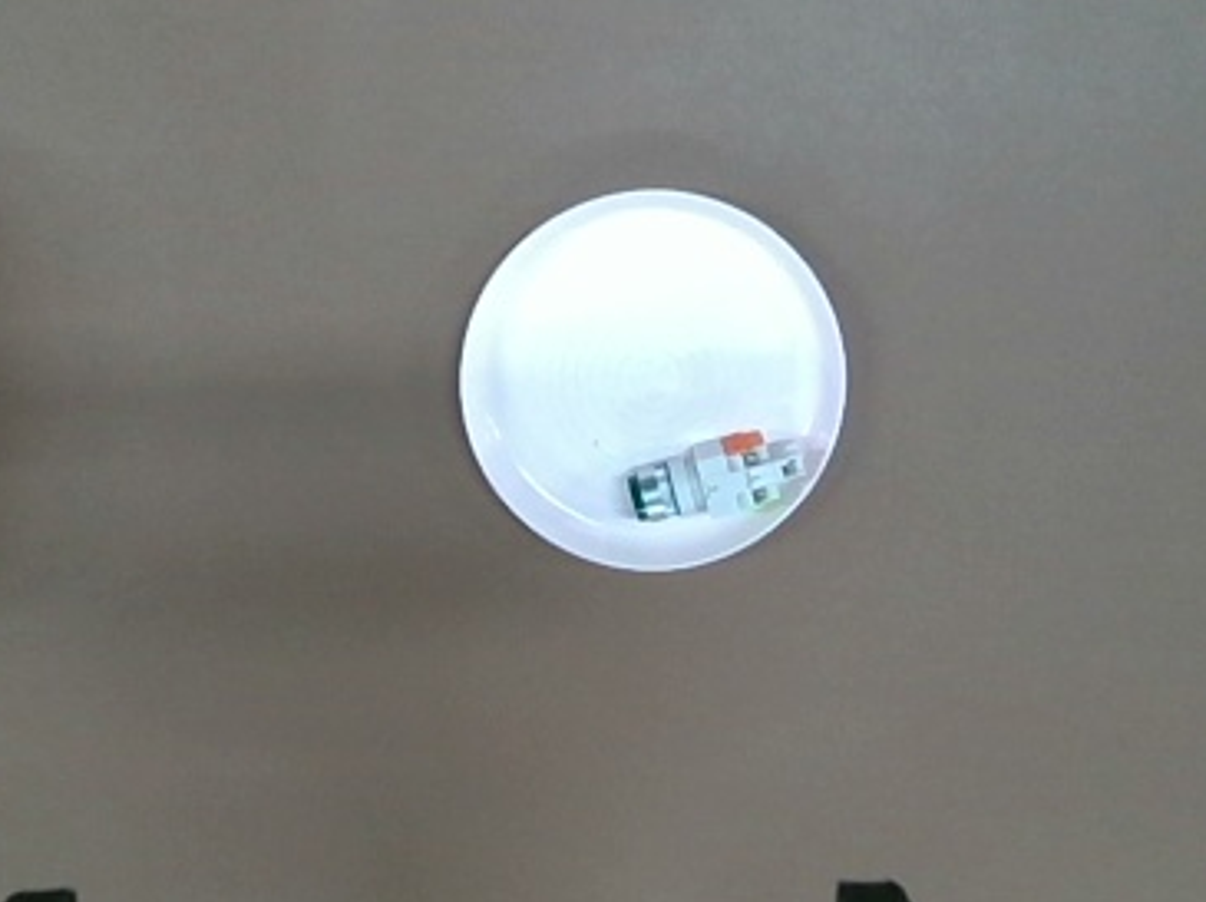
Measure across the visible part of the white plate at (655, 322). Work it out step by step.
True size ~ 18.4 cm
Edge pixels: (518, 515), (787, 246)
Size in the image = sqrt((787 - 518)**2 + (515 - 246)**2) = 380 px
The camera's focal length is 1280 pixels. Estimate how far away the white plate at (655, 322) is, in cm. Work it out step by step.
Distance from the camera = focal length * true size / size in the image = 1280 * 18.4 / 380 = 62.0 cm
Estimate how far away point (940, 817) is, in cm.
66.6
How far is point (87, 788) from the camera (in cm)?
69.7
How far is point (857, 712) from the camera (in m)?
0.658
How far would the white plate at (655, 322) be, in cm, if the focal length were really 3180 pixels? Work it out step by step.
Distance from the camera = focal length * true size / size in the image = 3180 * 18.4 / 380 = 154.0 cm
